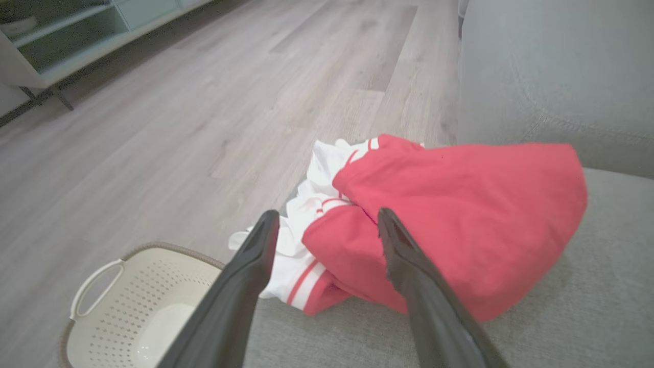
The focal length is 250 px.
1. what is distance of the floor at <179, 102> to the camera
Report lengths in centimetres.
roughly 114.5 centimetres
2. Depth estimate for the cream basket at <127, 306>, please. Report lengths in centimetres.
roughly 48.3 centimetres
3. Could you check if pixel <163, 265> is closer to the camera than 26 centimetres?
no
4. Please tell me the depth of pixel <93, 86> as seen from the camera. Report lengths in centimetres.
roughly 137.7 centimetres
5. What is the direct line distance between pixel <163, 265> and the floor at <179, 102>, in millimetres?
roughly 923 millimetres
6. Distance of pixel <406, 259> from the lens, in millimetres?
roughly 78 millimetres
